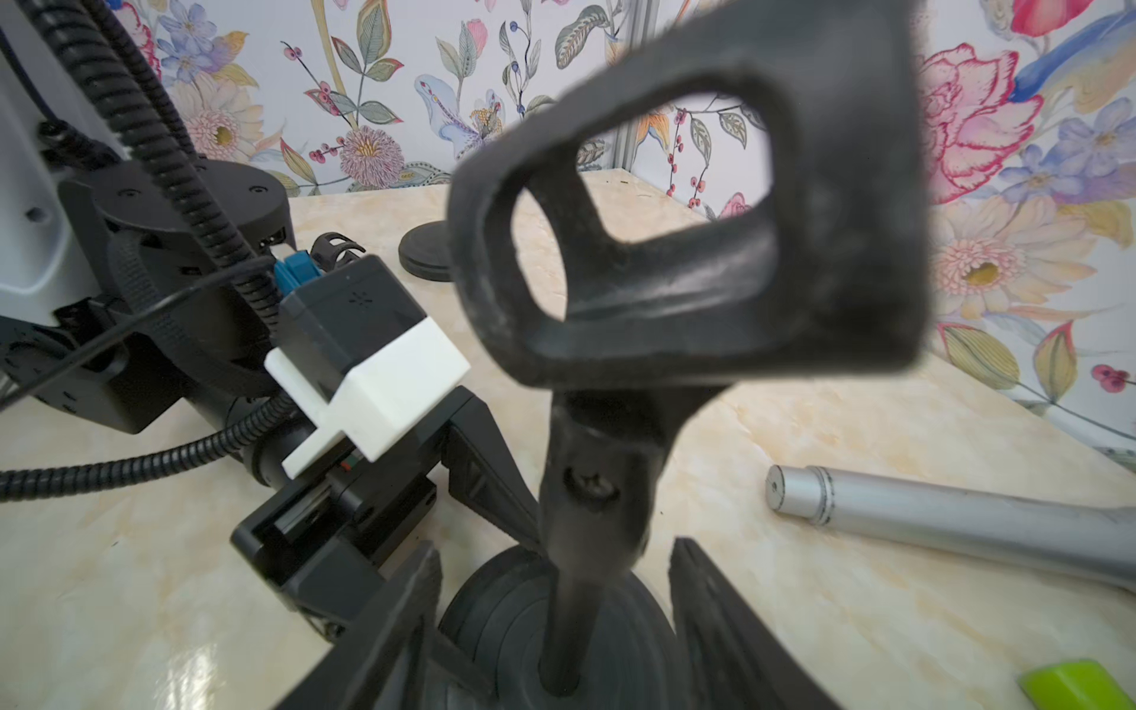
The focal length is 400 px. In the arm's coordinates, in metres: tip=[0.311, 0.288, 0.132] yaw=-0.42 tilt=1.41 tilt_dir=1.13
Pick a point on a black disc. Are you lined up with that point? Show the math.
Black disc: pixel (494, 615)
Where the gripper would land if lowered straight down: (557, 567)
Offset right in the image ≈ -0.019 m
Offset up in the image ≈ 0.025 m (measured in the arm's xy plane; from this camera angle, the point appears below the landing spot)
Image right, in the arm's axes = (cos(yaw), sin(yaw)) = (cos(-0.42), sin(-0.42)) = (0.913, -0.408)
Image up, in the arm's axes = (-sin(yaw), cos(yaw)) = (0.408, 0.913)
Move = offset right × image right + offset up × image up = -0.019 × (0.913, -0.408) + 0.025 × (0.408, 0.913) = (-0.007, 0.031) m
Target = tip + move = (0.311, 0.288) + (-0.007, 0.031) = (0.304, 0.319) m
Length of the move = √((-0.007)² + 0.031²) = 0.032 m
Lined up (within 0.02 m)? 0.032 ≥ 0.02, so no
